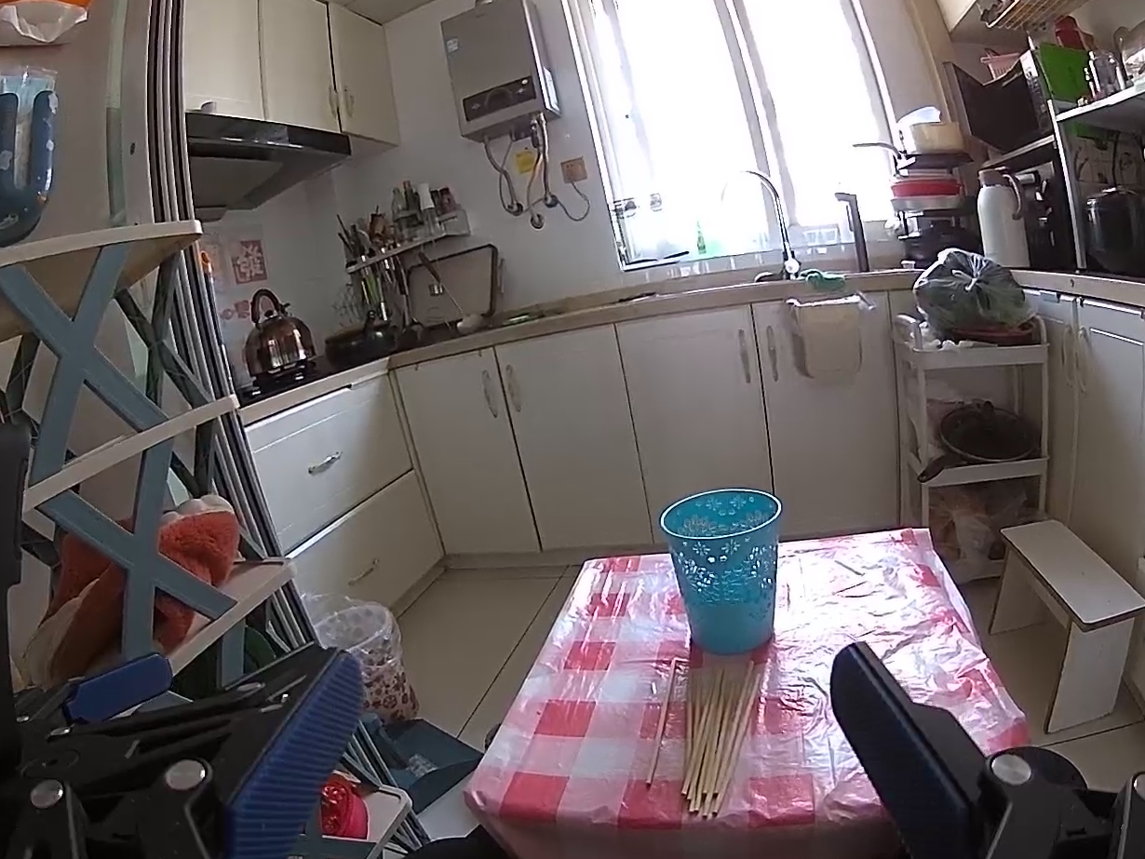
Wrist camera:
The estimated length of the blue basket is 20 centimetres.
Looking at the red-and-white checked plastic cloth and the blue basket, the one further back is the blue basket.
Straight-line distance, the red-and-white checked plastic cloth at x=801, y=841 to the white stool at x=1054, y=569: 85 centimetres.
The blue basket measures 11 centimetres across.
